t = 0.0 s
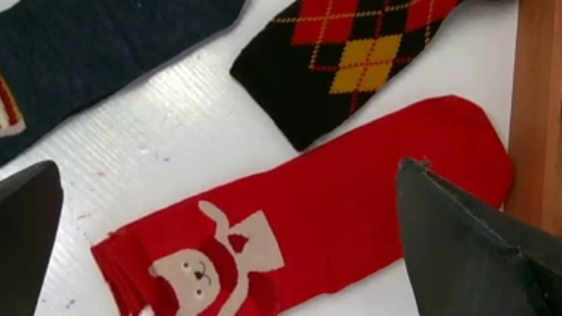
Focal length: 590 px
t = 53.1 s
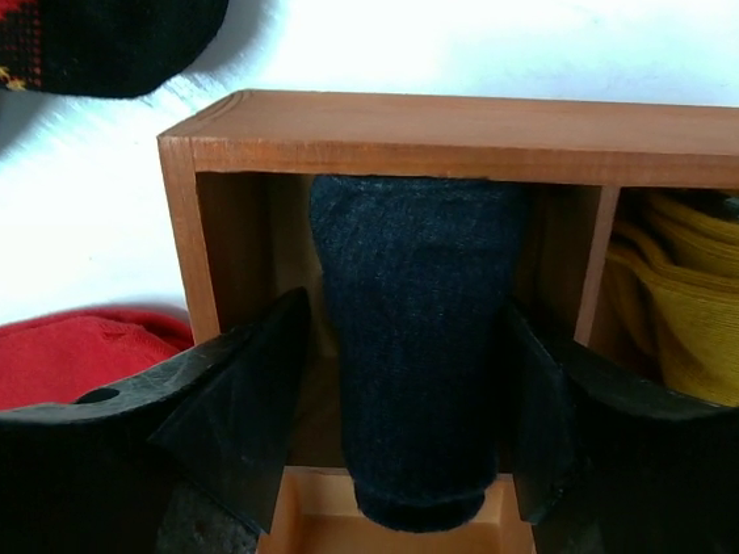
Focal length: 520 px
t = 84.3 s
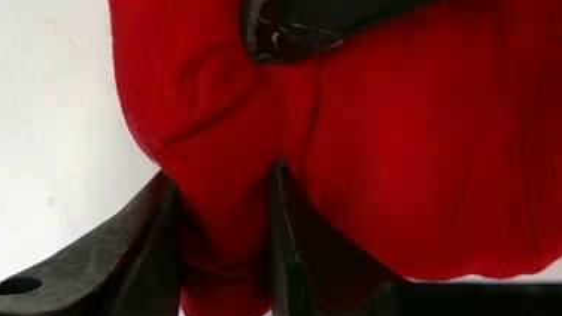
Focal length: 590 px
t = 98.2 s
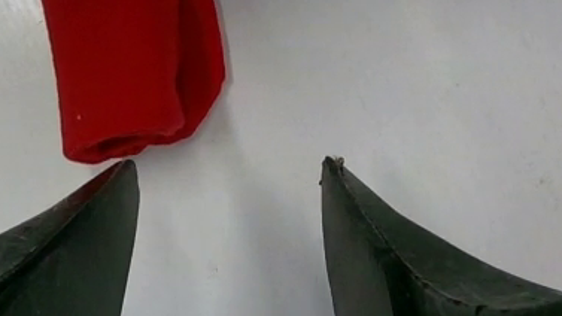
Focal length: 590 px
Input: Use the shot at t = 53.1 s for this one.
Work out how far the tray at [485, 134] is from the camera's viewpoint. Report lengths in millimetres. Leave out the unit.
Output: 103
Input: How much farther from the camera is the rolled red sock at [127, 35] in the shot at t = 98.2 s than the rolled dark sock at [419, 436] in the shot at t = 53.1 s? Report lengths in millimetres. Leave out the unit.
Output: 66
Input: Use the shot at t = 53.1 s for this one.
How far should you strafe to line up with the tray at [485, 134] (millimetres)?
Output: right: 19
